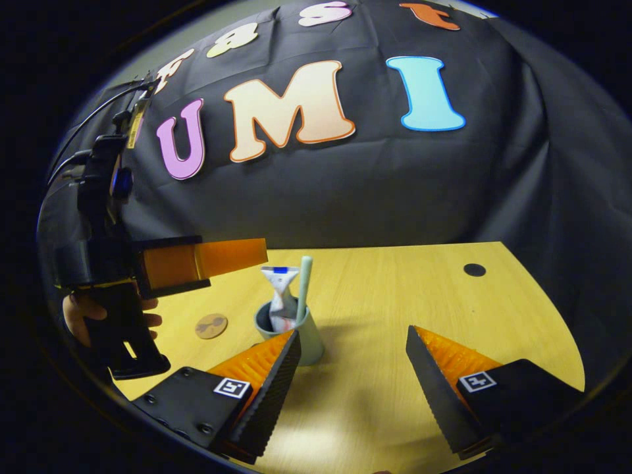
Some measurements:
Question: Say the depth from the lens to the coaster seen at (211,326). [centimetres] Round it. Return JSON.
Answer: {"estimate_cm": 39}

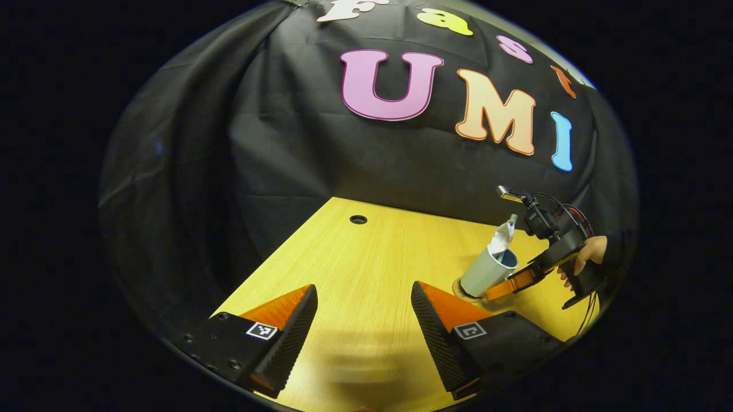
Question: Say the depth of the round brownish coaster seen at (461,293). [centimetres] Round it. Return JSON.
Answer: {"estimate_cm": 29}

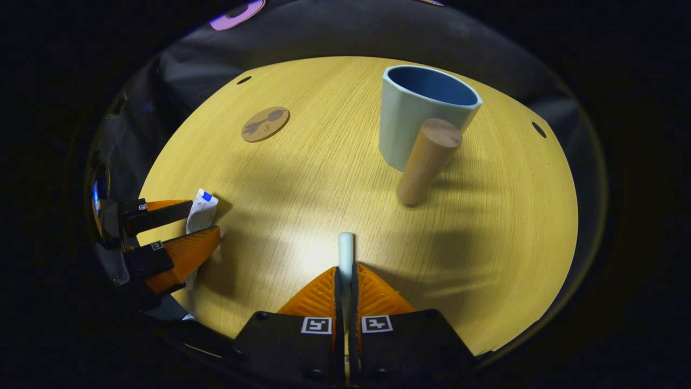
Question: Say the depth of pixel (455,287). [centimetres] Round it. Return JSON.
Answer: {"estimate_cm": 13}

